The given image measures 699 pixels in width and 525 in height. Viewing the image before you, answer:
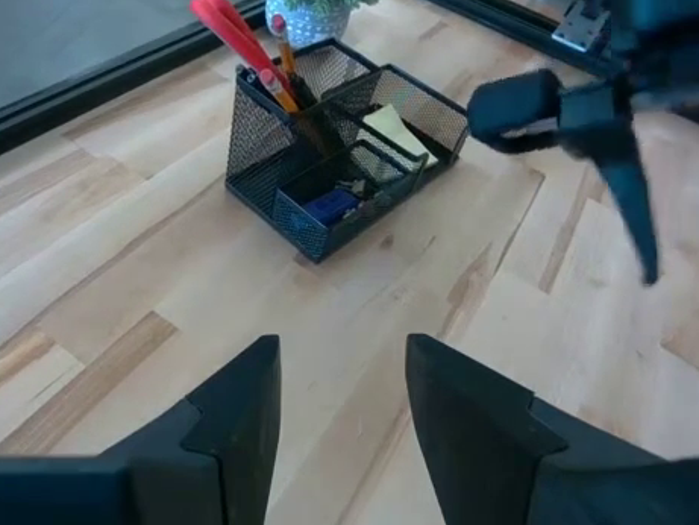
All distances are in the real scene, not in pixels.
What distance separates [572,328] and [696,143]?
0.979ft

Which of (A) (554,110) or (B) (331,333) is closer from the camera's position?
(A) (554,110)

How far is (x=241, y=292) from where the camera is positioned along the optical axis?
1.044ft

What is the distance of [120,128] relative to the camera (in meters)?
0.390

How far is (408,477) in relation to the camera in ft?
0.876

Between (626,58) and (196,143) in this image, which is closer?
(626,58)

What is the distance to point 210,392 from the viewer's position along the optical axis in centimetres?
7.4

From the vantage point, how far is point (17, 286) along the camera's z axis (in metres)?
0.289

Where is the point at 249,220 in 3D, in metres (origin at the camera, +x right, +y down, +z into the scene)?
(-0.074, -0.031, 0.356)

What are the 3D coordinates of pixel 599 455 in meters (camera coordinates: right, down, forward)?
(0.029, 0.023, 0.060)

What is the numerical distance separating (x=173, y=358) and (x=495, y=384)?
0.788 ft

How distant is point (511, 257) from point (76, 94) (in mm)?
375

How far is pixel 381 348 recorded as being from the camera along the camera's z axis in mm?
312

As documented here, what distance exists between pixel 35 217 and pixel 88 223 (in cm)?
3.7

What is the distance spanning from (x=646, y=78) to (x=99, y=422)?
0.993 ft

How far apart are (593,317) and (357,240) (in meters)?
0.172

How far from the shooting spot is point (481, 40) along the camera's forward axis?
0.580m

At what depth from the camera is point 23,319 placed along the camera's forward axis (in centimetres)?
27.7

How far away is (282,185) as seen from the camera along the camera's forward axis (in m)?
0.362

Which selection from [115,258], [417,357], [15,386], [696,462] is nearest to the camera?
[696,462]

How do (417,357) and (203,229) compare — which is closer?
(417,357)

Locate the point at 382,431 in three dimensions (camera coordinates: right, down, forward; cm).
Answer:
(1.8, 9.6, 28.0)

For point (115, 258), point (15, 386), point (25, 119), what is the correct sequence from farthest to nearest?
point (25, 119) > point (115, 258) > point (15, 386)
